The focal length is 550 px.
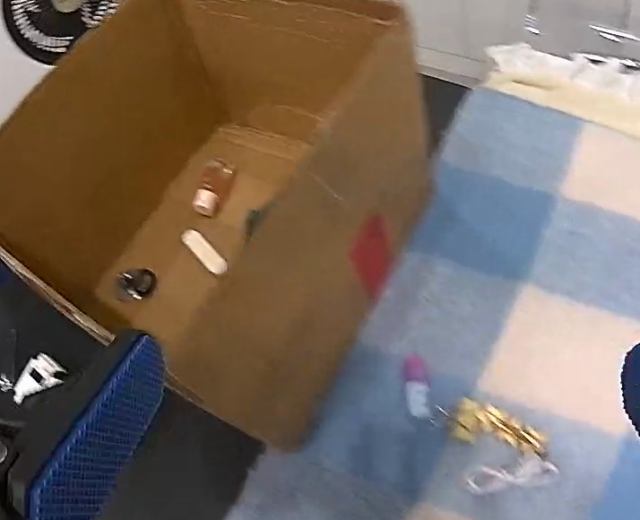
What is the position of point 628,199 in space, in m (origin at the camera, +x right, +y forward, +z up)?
(0.295, 0.469, 0.052)

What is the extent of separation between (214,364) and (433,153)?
35.1cm

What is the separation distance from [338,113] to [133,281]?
12.71 inches

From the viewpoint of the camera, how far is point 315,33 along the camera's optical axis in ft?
1.44

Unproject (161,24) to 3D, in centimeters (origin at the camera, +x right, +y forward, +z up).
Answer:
(-16.2, 49.4, 22.4)

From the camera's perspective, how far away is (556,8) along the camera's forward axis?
36.15 inches

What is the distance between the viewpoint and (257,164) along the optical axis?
0.58 m

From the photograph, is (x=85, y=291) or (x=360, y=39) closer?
(x=360, y=39)

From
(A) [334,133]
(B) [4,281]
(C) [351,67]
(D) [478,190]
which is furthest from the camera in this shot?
(D) [478,190]

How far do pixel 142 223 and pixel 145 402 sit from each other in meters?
0.49

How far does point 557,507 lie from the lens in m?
0.37

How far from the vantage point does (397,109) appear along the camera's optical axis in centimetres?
38.4

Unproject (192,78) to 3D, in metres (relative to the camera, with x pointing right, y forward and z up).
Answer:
(-0.141, 0.563, 0.191)

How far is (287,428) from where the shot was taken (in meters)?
0.41

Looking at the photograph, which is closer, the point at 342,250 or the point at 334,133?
the point at 334,133

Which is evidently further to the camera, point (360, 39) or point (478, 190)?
point (478, 190)

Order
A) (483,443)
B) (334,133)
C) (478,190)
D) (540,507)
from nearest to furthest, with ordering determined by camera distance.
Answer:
(334,133)
(540,507)
(483,443)
(478,190)

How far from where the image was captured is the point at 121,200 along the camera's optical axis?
54.2 centimetres

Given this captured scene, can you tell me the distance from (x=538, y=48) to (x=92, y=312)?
35.59 inches

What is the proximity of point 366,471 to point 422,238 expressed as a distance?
21.8cm

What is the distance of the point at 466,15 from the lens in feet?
4.41

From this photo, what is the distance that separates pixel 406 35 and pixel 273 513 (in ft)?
1.26

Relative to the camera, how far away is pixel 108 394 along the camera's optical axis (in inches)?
3.91
